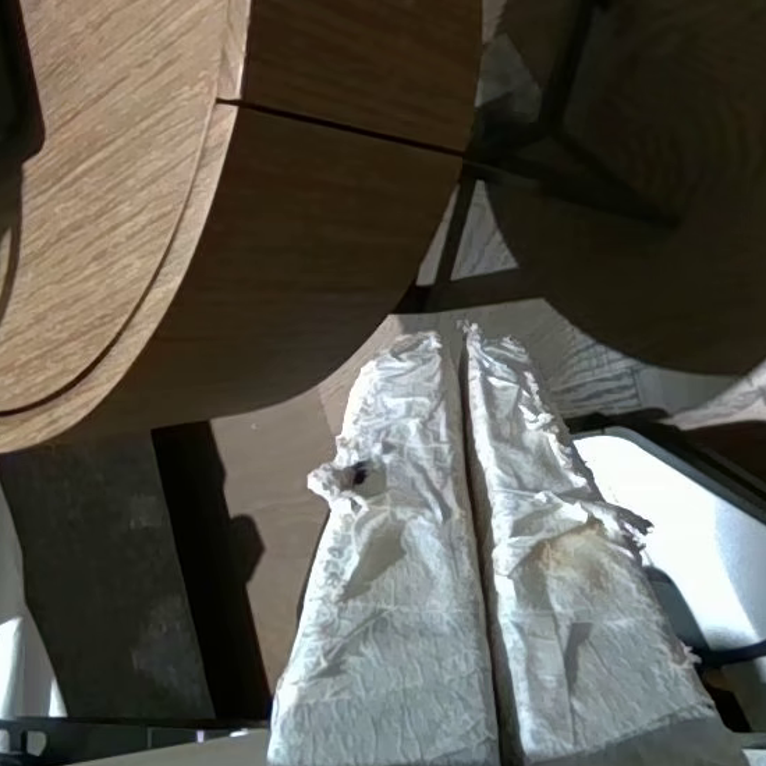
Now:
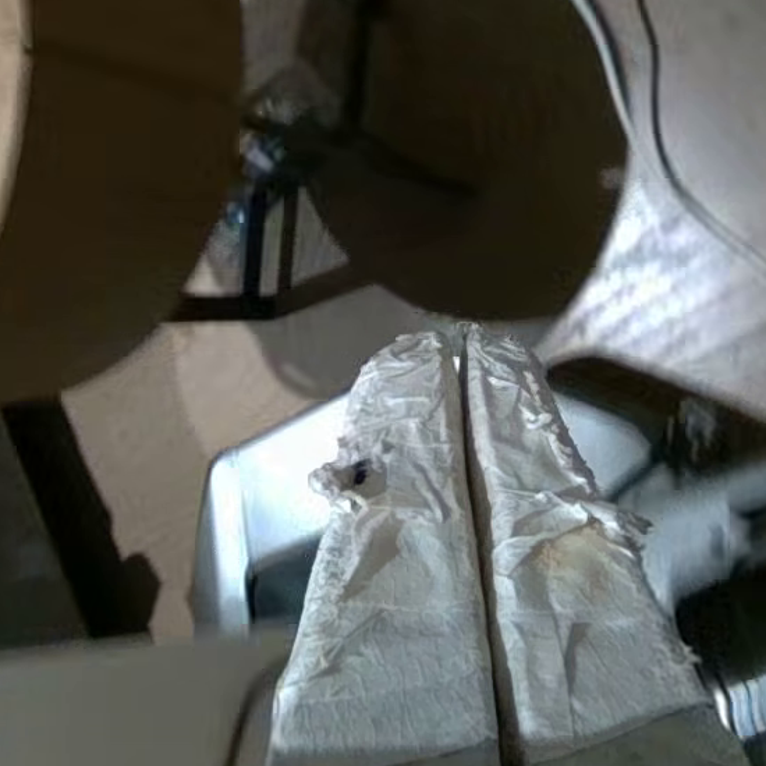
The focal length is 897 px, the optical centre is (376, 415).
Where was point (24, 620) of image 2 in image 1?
[127, 574]
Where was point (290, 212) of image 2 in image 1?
[463, 202]
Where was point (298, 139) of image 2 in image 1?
[487, 126]
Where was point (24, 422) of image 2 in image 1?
hidden
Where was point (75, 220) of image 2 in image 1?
[257, 290]
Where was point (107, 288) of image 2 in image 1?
[277, 352]
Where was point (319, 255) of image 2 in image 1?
[487, 255]
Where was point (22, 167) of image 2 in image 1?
[211, 241]
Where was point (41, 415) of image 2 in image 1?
hidden
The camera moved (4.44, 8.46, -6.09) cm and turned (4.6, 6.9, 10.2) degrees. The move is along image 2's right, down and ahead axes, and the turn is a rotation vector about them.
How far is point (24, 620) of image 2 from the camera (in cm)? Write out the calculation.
In image 1: (127, 574)
Lens distortion: small
Without the rotation = (127, 574) rotated by (-4.6, -6.9, -10.2) degrees = (42, 712)
Disparity in y = 712 - 620 = 92 px
Pixels from centre = 712 - 415 = 297 px
Depth = (focal length * move down - pixels from centre * move ahead) / disparity = (897 * 8.46 - 297 * (-6.09)) / 92 = (7588.62 - (-1808.73)) / 92 = 9397.35 / 92 = 102.1 cm
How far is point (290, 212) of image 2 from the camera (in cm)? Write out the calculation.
In image 1: (463, 202)
Lens distortion: small
Without the rotation = (463, 202) rotated by (-4.6, -6.9, -10.2) degrees = (323, 275)
Disparity in y = 275 - 212 = 63 px
Pixels from centre = 275 - 415 = -140 px
Depth = (focal length * move down - pixels from centre * move ahead) / disparity = (897 * 8.46 - (-140) * (-6.09)) / 63 = (7588.62 - 852.6) / 63 = 6736.02 / 63 = 106.9 cm
